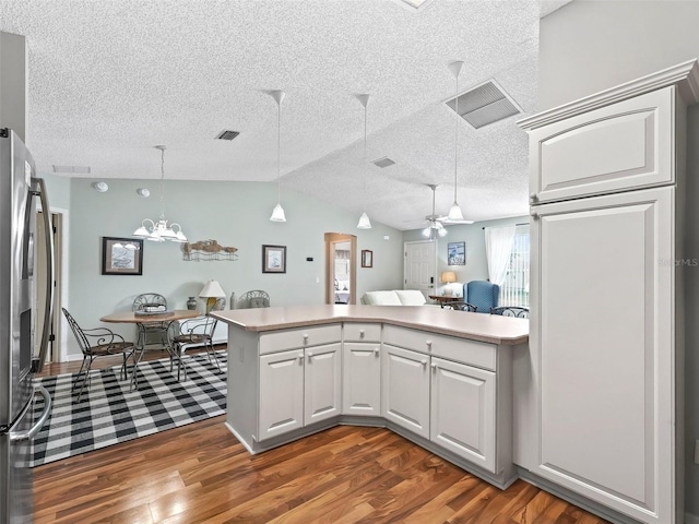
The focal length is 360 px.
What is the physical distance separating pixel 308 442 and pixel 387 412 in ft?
2.02

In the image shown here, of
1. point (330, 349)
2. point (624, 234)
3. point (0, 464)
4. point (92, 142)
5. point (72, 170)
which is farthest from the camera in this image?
point (72, 170)

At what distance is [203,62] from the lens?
2160 millimetres

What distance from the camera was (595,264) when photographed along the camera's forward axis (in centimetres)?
178

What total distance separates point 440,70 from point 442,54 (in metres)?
0.25

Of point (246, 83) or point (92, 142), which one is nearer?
point (246, 83)

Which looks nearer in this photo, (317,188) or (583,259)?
(583,259)

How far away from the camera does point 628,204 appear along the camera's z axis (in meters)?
1.67

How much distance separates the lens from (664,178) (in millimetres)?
1553

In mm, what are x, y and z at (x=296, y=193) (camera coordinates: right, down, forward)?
(-1062, -1368, 7133)

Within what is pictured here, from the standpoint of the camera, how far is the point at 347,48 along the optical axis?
86.3 inches

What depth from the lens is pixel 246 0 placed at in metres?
1.70

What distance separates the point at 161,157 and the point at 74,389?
102 inches

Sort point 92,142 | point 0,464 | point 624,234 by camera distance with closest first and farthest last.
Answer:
point 0,464
point 624,234
point 92,142

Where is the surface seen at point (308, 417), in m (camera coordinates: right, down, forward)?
(-0.30, 1.14, 2.60)

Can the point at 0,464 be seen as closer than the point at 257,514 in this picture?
Yes

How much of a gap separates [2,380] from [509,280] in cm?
754

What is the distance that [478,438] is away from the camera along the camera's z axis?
209 cm

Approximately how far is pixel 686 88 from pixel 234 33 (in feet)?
7.19

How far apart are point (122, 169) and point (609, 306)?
203 inches

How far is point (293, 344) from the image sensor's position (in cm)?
252

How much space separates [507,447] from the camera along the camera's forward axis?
2.08 m

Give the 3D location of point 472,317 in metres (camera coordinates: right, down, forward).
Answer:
(0.97, 0.44, 2.81)
